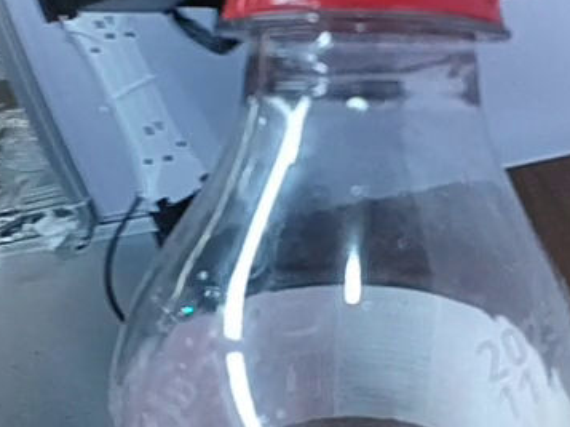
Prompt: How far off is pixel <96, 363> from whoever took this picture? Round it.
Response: 0.55 m

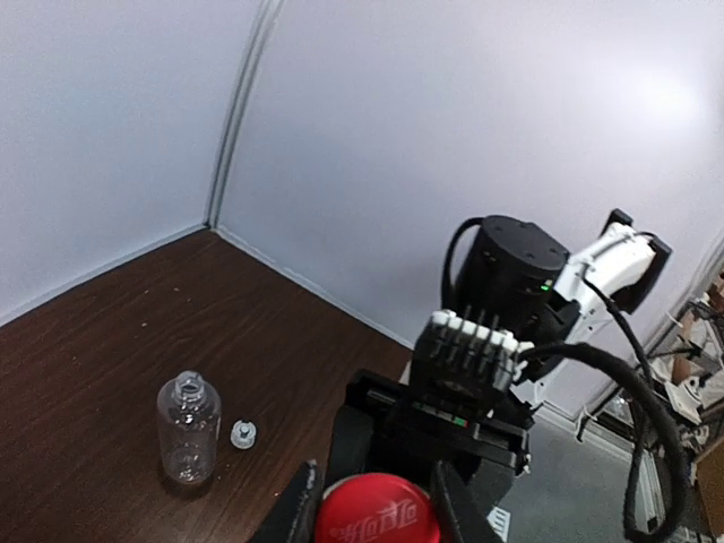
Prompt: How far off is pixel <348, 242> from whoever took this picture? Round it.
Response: 0.80 m

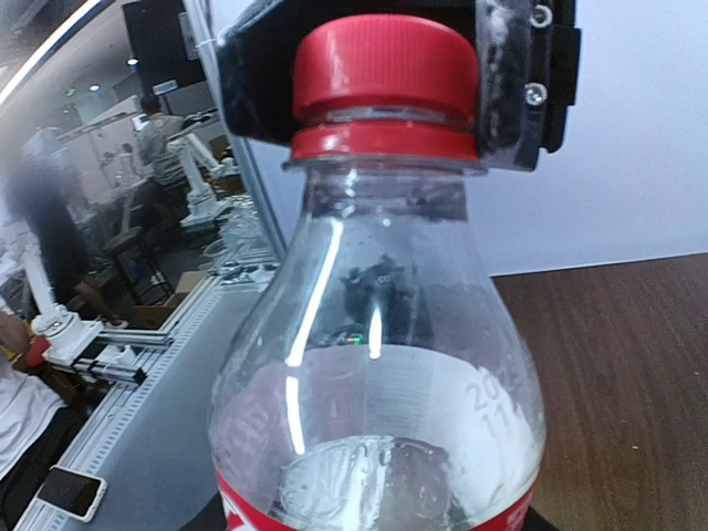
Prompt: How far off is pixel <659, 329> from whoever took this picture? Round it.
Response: 0.42 m

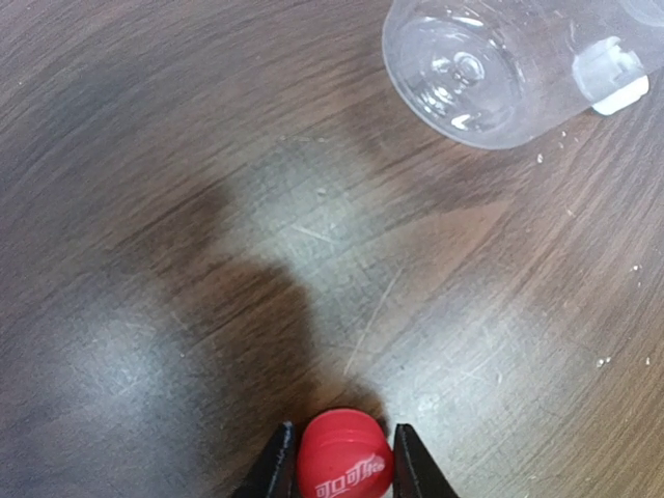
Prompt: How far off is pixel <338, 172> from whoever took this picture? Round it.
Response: 0.10 m

